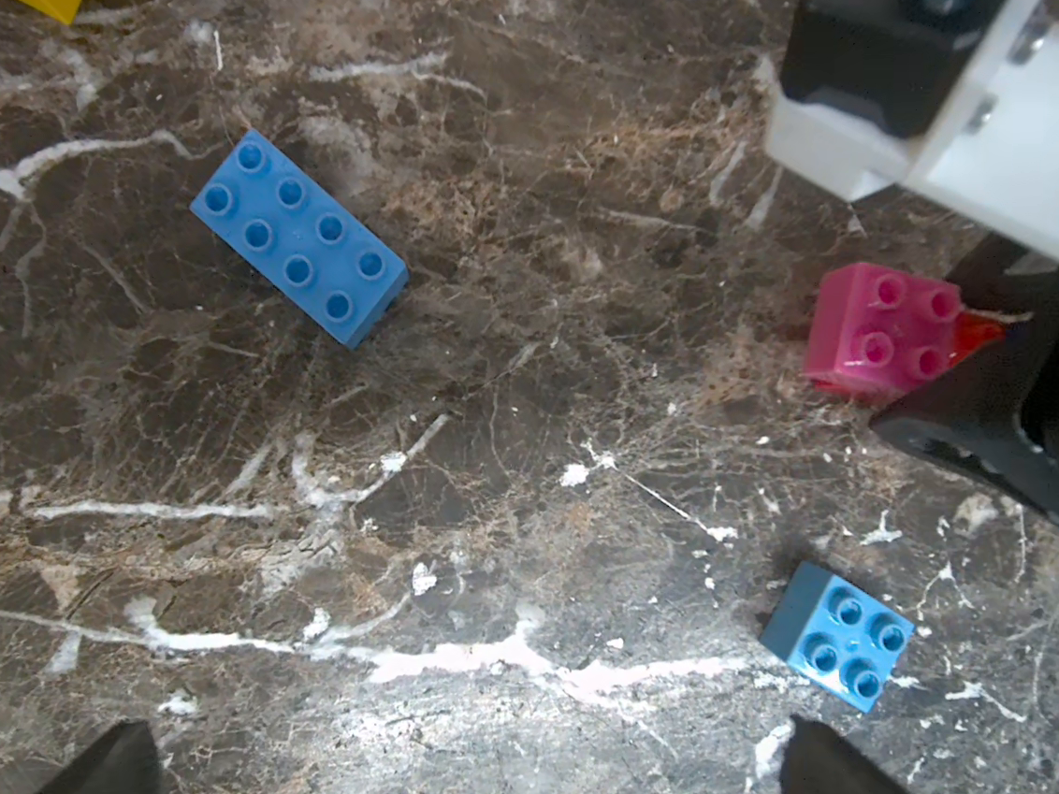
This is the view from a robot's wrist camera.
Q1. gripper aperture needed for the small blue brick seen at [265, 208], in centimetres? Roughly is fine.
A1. 3 centimetres

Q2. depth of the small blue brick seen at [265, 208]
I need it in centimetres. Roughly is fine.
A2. 20 centimetres

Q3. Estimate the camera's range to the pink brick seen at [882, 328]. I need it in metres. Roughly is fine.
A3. 0.19 metres

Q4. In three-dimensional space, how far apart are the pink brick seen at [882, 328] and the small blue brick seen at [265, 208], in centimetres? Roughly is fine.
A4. 19 centimetres

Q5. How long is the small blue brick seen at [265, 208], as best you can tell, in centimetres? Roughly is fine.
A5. 7 centimetres

